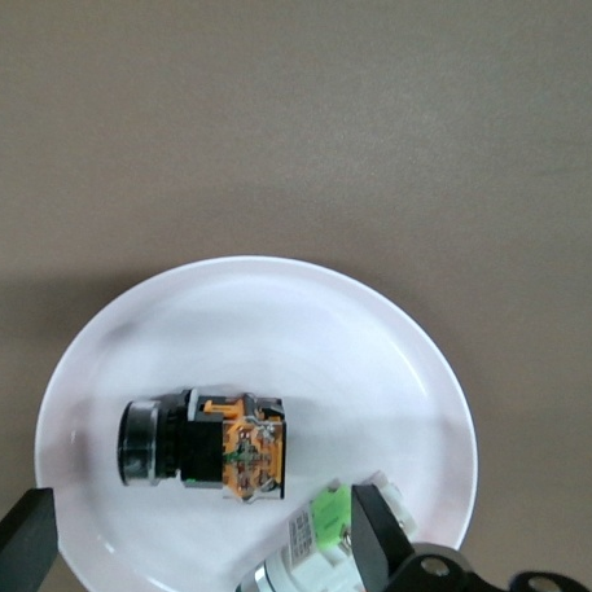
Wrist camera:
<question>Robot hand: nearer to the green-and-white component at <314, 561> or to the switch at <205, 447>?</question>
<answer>switch</answer>
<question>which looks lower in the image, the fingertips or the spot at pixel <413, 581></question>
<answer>the spot at pixel <413, 581></answer>
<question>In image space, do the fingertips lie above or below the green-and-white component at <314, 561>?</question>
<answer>above</answer>
